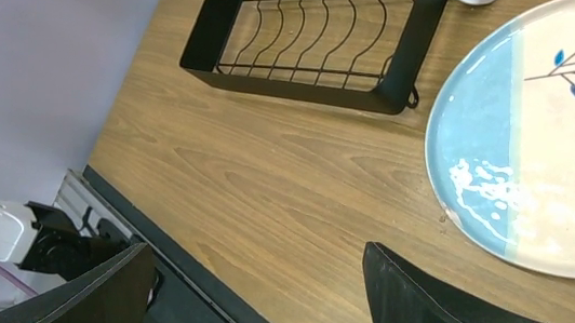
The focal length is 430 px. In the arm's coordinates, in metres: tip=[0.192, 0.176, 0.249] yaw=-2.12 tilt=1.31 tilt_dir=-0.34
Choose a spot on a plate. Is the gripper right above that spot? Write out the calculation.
Plate: pixel (521, 131)
Spot straight below the gripper: (457, 306)
Error right in the picture ~ 0.069 m
Error up in the picture ~ 0.122 m
Picture right, in the arm's axes = (cos(yaw), sin(yaw)) = (cos(-2.12), sin(-2.12)) = (-0.522, -0.853)
Picture up, in the arm's axes = (-sin(yaw), cos(yaw)) = (0.853, -0.522)
Move = error right * picture right + error up * picture up = 0.069 * (-0.522, -0.853) + 0.122 * (0.853, -0.522) = (0.068, -0.123) m
Goal = tip + move = (0.192, 0.176) + (0.068, -0.123) = (0.260, 0.053) m
Length of the move = sqrt(0.068**2 + (-0.123)**2) = 0.141 m
Lined up (within 0.02 m)? 0.141 >= 0.02, so no
